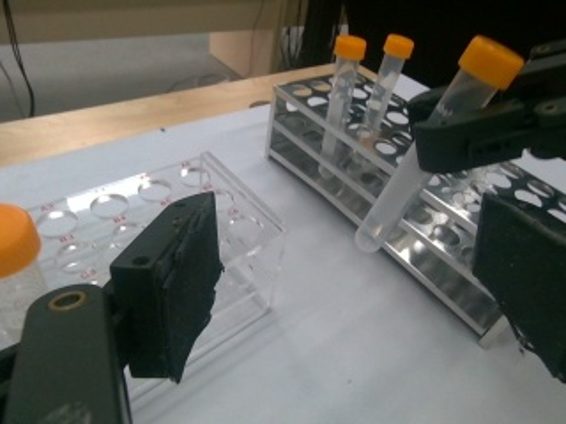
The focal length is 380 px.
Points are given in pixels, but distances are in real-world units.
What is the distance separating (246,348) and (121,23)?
1489mm

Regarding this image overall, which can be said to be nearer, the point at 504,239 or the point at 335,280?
the point at 504,239

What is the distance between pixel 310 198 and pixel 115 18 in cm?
137.1

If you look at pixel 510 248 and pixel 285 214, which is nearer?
pixel 510 248

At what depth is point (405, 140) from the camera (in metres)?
0.283

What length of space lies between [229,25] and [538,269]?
68.89 inches

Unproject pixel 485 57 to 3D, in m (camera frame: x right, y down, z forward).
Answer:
(0.071, -0.055, 0.130)

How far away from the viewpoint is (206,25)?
1.558 m

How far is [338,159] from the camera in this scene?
0.991ft

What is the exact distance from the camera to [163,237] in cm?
8.1

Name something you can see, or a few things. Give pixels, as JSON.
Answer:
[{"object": "metal rack", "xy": [464, 257]}]

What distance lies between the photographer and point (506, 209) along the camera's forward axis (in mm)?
84

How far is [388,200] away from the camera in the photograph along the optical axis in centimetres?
17.4

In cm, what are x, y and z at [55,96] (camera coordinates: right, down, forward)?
(-97.5, -50.0, 169.9)

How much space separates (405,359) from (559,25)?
3.340 feet

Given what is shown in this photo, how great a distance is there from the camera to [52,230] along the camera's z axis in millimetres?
179

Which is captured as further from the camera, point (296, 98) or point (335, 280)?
point (296, 98)

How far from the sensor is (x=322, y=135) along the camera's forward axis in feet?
1.051
